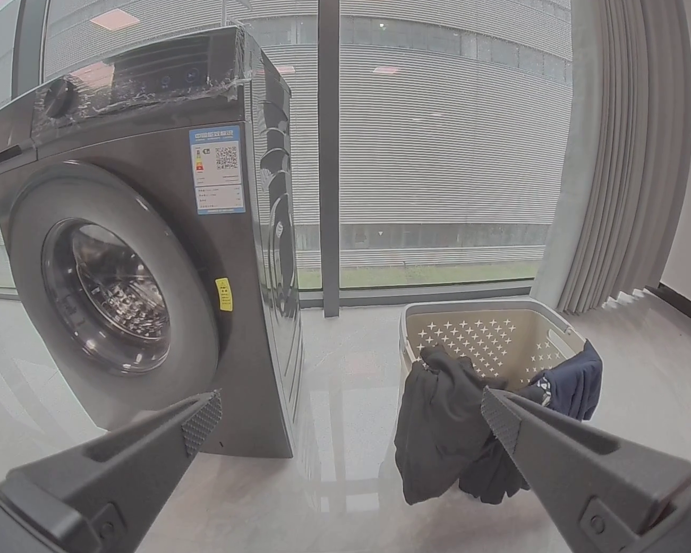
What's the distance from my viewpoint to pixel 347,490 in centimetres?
53.9 centimetres.
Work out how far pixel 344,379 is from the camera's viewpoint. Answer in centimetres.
86.0 centimetres.
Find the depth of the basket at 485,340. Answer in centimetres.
65.9 centimetres.
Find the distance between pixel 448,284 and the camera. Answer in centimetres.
133.9 centimetres.
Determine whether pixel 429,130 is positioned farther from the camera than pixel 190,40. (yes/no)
Yes.
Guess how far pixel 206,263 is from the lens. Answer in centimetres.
36.3 centimetres.
